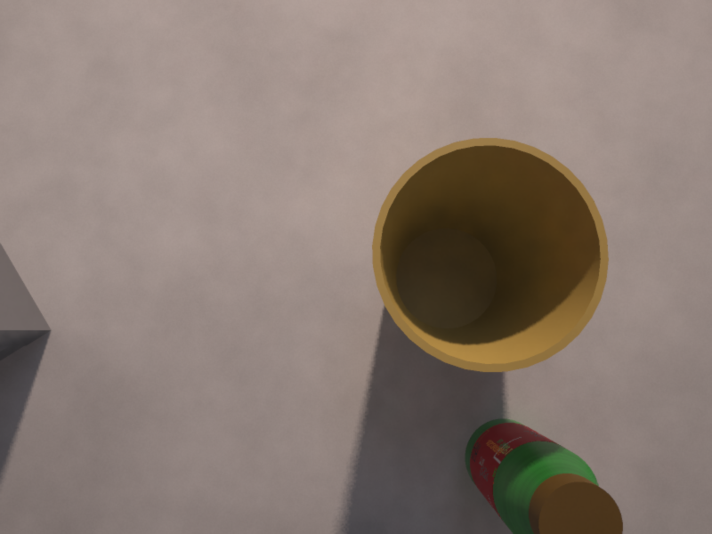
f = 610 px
What is the direct line distance between the cup seen at (x=489, y=254) and the bottle seen at (x=538, y=482), in centimeters? Round it. Don't use digits.
Answer: fourteen centimetres
Camera distance of the bottle seen at (x=538, y=482), in centimeters? Round it. Don't use digits.
Answer: twenty-four centimetres
Along the viewing direction, how far away is the cup seen at (x=489, y=254), in centimeters? Round it. Don't use digits.
Answer: thirty-four centimetres
Could you estimate how far pixel (x=706, y=115) is from the camera, in centimeters? Round it. Don't use digits.
Answer: thirty-five centimetres
Along the viewing direction, how far away is pixel (x=580, y=127), in centimeters? Round it. Don't use digits.
Answer: thirty-five centimetres
Please report the distance between the lens and pixel (x=379, y=256). I need it in centimeters. Round it. Don't use digits.
Answer: twenty-three centimetres
Compute the depth of pixel (x=480, y=278) in camera coordinates. I need it in centimeters. Round it. Don't use digits.
Answer: thirty-four centimetres
